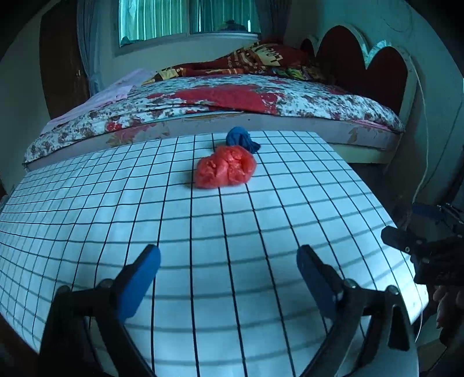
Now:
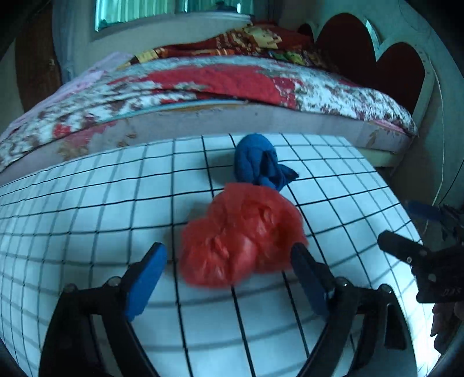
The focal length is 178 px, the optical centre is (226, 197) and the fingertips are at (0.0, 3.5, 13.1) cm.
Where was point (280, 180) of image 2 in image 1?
[249, 148]
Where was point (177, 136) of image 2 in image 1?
[197, 133]
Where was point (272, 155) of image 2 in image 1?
[244, 136]
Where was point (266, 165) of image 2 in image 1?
[241, 140]
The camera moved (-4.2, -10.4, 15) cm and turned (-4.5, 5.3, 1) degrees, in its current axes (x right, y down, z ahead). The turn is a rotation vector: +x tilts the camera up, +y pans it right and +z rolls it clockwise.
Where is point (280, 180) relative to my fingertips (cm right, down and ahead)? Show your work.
In image 1: (249, 148)
Lens distortion: small
Corrected for the turn = (249, 148) rotated by (4.5, -5.3, -1) degrees = (232, 133)
Parallax in x = 232 − 280 = -48 px
Pixels from centre = 232 − 226 = 6 px
Depth = (focal length × move right − pixels from centre × move ahead) ÷ parallax = (178 × (-4.2) − 6 × 15) ÷ (-48) = (-747.6 − 90) ÷ (-48) = -837.6 ÷ (-48) = 17.4 cm
Right of the camera ≈ 5.5 cm
Down from the camera ≈ -1.8 cm
Offset = (right, down, depth) − fingertips = (5.5, -1.8, 17.4) − (0.0, 3.5, 13.1) = (5.5, -5.3, 4.3) cm
Between the fingers? no
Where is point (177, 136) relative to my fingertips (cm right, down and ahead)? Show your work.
In image 1: (197, 133)
Lens distortion: small
Corrected for the turn = (197, 133) rotated by (4.5, -5.3, -1) degrees = (177, 116)
Parallax in y = 116 − 136 = -20 px
Pixels from centre = 116 − 197 = -81 px
Depth = (focal length × move down − pixels from centre × move ahead) ÷ parallax = (178 × (-10.4) − (-81) × 15) ÷ (-20) = (-1851.2 − (-1215)) ÷ (-20) = -636.2 ÷ (-20) = 31.8 cm
Right of the camera ≈ -9.4 cm
Down from the camera ≈ -11.8 cm
Offset = (right, down, depth) − fingertips = (-9.4, -11.8, 31.8) − (0.0, 3.5, 13.1) = (-9.4, -15.3, 18.7) cm
Between the fingers? no
